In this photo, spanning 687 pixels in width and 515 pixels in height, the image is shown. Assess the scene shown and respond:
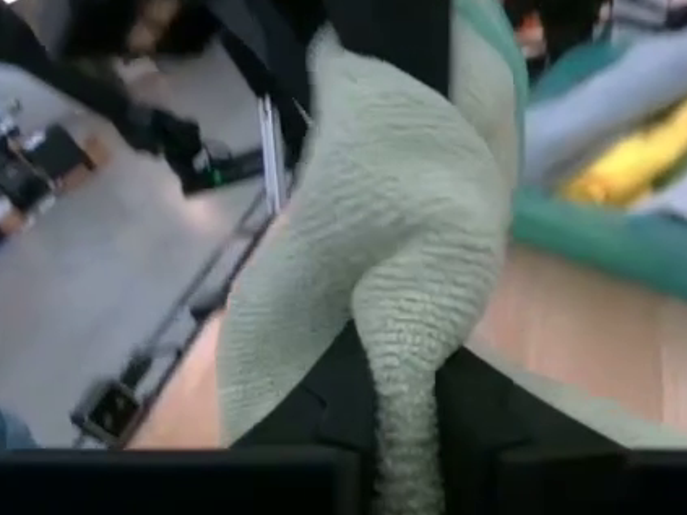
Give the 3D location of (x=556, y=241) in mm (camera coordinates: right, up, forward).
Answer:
(147, 11, 367)

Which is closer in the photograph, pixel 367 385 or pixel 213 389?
pixel 367 385

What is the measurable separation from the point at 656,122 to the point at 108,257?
12.651 feet

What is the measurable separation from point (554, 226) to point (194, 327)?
0.388 metres

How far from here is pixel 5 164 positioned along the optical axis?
16.313 ft

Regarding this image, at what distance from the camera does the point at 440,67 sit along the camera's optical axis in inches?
4.23

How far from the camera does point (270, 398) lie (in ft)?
0.370

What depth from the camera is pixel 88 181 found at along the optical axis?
532.2 cm

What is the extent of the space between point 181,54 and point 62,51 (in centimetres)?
3.7

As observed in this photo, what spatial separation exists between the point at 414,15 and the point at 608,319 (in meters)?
0.281

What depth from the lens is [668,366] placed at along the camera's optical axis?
0.944 ft

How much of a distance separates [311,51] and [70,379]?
9.698ft

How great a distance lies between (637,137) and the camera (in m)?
0.350

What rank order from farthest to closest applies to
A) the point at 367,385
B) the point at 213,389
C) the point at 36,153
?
the point at 36,153
the point at 213,389
the point at 367,385

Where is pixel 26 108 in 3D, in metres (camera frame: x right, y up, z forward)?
(-3.115, 1.470, 5.041)

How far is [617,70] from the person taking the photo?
1.241 feet

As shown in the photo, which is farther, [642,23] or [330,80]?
[642,23]

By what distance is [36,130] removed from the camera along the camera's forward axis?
5112 mm

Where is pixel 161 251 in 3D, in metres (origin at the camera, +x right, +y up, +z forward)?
(-1.162, 0.042, 3.331)

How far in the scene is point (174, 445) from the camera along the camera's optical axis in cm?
44.0

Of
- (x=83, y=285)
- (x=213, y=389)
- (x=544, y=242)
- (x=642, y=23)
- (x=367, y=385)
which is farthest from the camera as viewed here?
(x=83, y=285)

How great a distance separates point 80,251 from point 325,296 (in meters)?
4.549
